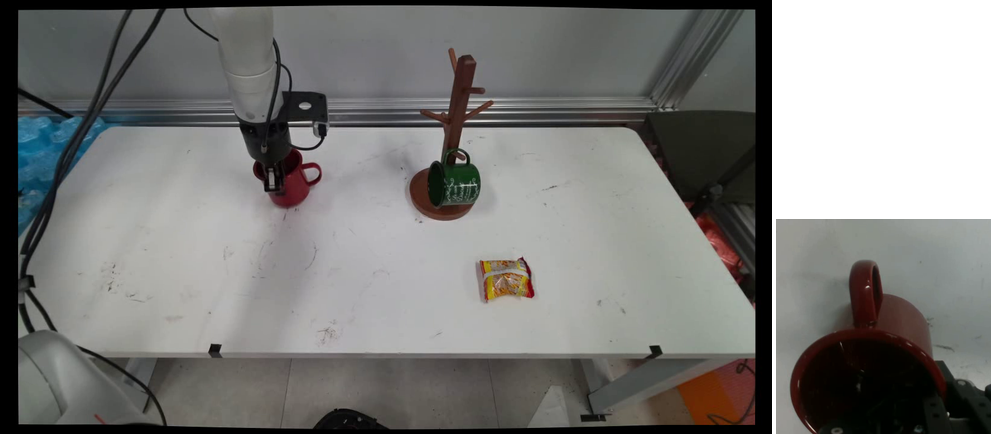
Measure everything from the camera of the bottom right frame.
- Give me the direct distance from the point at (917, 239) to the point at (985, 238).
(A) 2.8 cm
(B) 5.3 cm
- (B) 5.3 cm
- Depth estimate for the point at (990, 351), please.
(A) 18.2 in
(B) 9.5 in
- (B) 9.5 in
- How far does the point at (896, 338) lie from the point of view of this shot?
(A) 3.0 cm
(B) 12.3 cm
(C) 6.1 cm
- (B) 12.3 cm
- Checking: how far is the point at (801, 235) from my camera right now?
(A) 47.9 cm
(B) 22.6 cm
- (B) 22.6 cm
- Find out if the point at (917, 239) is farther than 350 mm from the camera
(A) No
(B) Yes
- (A) No
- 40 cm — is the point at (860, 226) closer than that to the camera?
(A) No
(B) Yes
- (B) Yes
